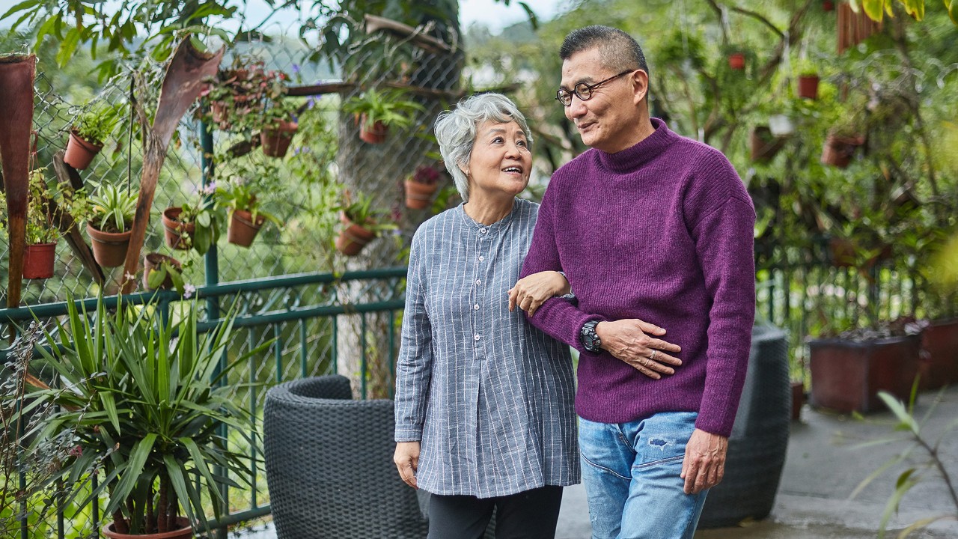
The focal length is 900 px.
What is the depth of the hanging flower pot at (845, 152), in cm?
584.8
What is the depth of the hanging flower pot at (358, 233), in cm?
420.3
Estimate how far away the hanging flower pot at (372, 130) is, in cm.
437.1
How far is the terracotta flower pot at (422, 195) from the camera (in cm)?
459.8
